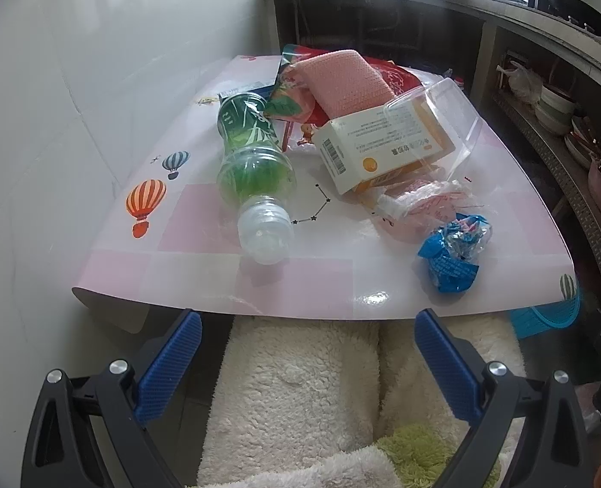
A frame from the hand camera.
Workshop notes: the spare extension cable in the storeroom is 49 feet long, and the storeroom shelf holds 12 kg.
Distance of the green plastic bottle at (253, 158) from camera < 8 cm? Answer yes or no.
no
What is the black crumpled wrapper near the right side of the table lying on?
The wrapper is blue, not black; it's on the pink and white patterned table covering.
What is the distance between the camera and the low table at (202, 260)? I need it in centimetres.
The low table at (202, 260) is at a depth of 20.9 cm.
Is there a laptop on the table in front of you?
No, there is no laptop on the table.
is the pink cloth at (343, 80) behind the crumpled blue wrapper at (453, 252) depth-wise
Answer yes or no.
yes
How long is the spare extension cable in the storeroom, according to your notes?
49 feet
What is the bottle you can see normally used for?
It is normally used for holding a drink.
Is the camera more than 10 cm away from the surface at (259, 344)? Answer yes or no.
yes
